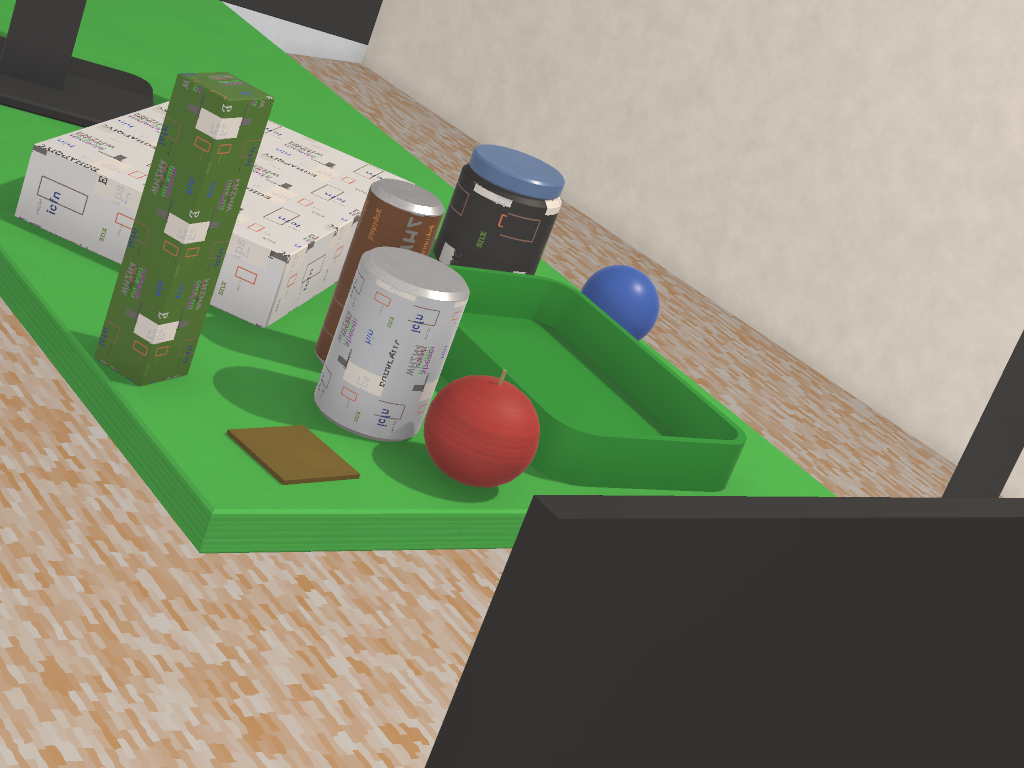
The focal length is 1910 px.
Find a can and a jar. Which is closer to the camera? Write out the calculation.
Can: pixel (391, 344), depth ≈ 121.6 cm
Jar: pixel (500, 212), depth ≈ 156.5 cm
Compare the depths: 121.6 < 156.5
Closer to the camera: can
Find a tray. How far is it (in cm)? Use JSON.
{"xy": [591, 388], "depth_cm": 146.3}
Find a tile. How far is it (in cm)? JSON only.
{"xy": [293, 454], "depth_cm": 117.7}
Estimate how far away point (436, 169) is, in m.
4.963
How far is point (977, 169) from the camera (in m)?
4.225
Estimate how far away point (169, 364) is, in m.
1.211
